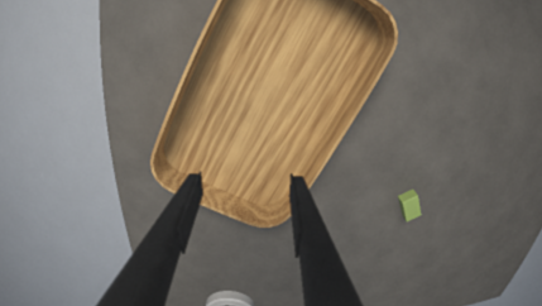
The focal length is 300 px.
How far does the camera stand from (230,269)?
475 mm

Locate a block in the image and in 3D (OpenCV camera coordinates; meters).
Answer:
(409, 205), at (0.205, 0.078, 0.411)

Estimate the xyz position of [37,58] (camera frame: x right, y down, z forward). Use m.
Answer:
(-0.875, -0.349, 0.861)

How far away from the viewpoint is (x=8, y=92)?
0.90m

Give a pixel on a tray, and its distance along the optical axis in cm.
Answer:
(272, 84), 34.7 cm

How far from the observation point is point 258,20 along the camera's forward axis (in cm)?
31.5

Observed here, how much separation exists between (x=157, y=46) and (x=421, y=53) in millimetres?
324

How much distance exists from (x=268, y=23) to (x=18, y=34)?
1.12 meters

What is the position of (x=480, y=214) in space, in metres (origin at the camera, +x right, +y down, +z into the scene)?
(0.385, 0.114, 0.457)

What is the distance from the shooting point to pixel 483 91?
0.36 meters

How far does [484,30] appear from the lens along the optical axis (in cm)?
32.3

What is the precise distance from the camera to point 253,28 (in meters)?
0.32

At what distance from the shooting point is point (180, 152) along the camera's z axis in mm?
379

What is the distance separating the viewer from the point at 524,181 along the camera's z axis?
435 millimetres

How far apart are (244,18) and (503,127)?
42.3cm
